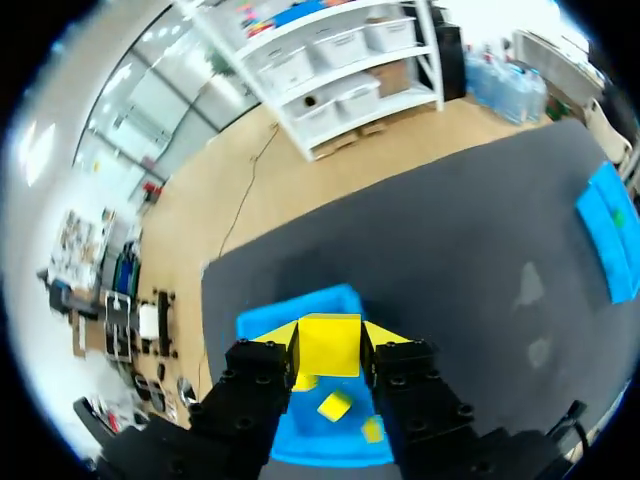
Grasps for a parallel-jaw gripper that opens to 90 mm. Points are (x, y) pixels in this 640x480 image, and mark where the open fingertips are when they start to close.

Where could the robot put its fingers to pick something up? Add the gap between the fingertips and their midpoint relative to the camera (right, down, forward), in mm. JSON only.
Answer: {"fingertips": [[323, 391], [353, 414]], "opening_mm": 54, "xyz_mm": [11, 216, 226]}

